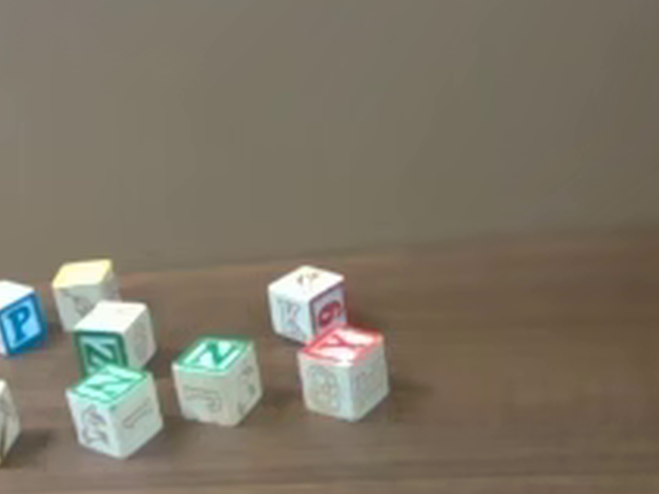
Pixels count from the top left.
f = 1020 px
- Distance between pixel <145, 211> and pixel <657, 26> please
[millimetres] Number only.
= 323
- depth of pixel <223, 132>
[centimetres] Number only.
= 61.8
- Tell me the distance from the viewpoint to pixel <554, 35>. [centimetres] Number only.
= 58.5
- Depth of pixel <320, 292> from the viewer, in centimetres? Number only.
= 52.5
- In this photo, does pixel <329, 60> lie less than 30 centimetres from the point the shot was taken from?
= no
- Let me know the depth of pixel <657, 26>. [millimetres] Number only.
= 581
